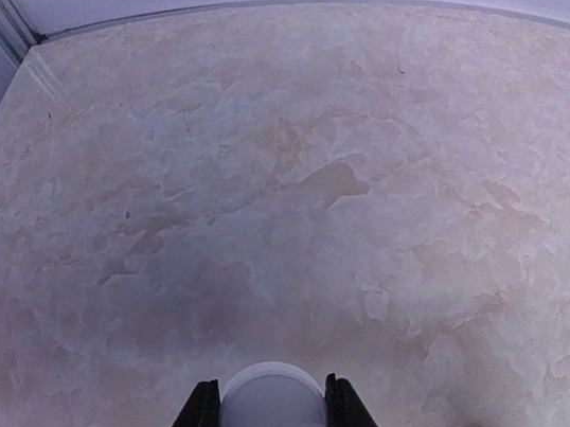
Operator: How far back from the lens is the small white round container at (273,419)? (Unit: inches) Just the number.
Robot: 3.2
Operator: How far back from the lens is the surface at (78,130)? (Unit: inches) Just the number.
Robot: 10.6
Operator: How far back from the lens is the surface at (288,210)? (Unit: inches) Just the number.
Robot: 8.9
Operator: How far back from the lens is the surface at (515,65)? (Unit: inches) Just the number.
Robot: 10.5
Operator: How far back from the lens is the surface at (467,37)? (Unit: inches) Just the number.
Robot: 11.1
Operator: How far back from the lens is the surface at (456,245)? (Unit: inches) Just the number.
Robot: 8.2
